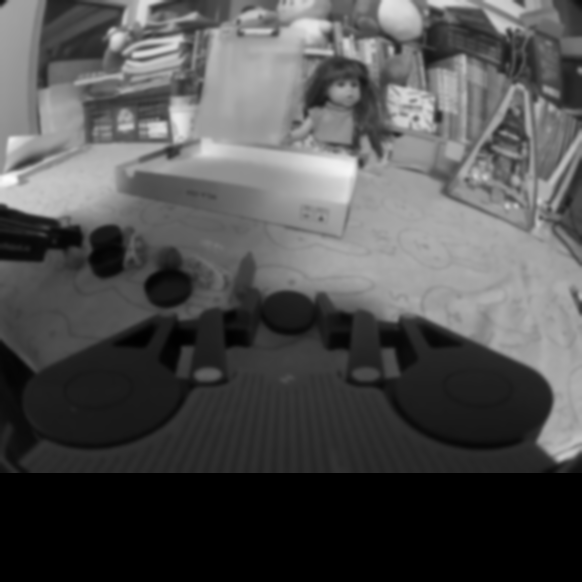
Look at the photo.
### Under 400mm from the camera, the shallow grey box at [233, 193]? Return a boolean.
true

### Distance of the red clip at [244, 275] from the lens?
roughly 183mm

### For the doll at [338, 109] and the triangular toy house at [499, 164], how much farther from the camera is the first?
roughly 140mm

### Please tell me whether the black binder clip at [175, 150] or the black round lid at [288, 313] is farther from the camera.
the black binder clip

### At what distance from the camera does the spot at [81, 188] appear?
roughly 323mm

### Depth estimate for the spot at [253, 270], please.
roughly 193mm

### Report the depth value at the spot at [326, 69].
roughly 450mm

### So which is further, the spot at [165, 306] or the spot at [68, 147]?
the spot at [68, 147]

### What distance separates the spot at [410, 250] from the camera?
roughly 250mm

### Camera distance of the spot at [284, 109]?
roughly 529mm

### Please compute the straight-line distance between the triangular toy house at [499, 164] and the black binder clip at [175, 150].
roughly 558mm

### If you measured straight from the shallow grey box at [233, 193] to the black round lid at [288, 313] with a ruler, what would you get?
roughly 147mm

